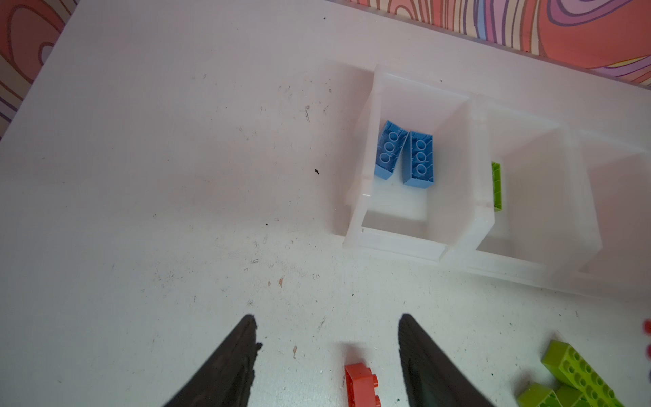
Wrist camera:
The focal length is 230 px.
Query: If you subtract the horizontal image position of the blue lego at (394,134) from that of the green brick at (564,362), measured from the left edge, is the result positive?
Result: yes
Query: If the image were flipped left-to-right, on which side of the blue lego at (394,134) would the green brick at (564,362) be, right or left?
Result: left
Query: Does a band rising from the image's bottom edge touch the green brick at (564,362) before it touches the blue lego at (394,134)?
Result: yes
